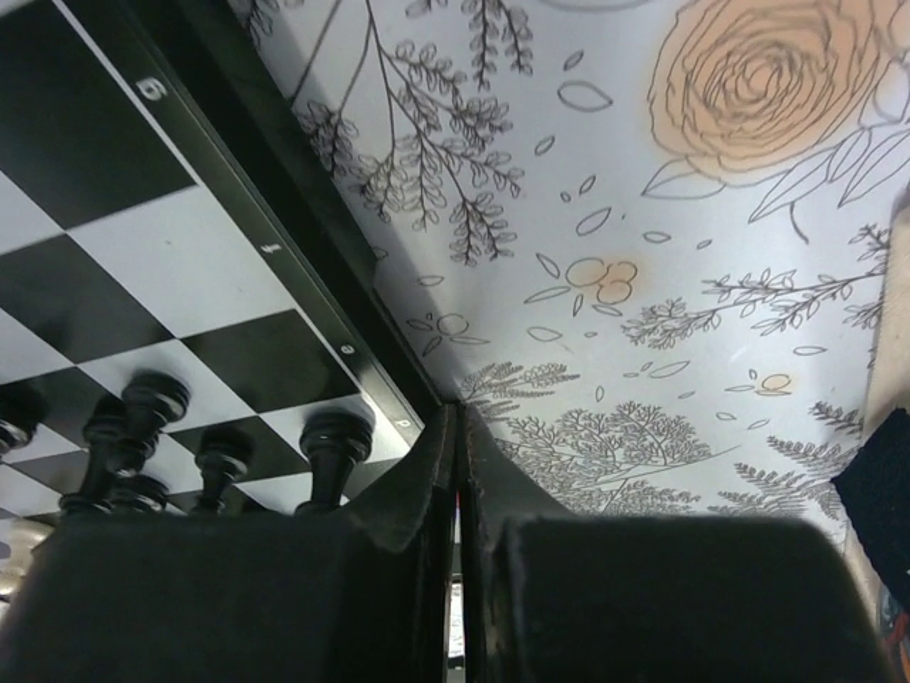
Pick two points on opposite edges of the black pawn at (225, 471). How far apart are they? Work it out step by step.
Actual span: about 1.3 cm
Endpoints: (199, 470), (244, 472)
Span in pixels = sqrt((244 - 199)^2 + (472 - 470)^2) = 45 px
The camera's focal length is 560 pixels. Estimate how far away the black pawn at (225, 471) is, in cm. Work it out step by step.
Depth = focal length * actual span / span in pixels = 560 * 1.3 / 45 = 16.2 cm
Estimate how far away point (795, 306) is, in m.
0.136
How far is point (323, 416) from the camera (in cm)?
15.1
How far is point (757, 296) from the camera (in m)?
0.134
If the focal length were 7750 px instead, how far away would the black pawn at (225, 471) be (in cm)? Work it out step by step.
Depth = focal length * actual span / span in pixels = 7750 * 1.3 / 45 = 223.9 cm
